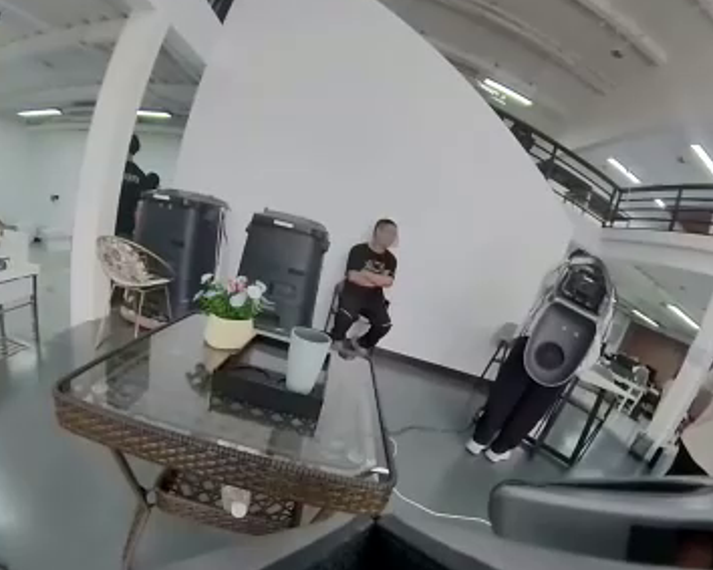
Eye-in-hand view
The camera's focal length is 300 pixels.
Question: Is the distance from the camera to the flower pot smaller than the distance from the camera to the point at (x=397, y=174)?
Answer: yes

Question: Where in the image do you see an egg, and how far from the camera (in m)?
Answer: can't see any egg

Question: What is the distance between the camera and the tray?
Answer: 0.53 metres

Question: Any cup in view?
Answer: yes

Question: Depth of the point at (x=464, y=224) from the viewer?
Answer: 2.94 metres

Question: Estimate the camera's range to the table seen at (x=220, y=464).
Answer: 0.38 metres

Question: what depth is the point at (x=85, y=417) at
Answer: 0.37 metres

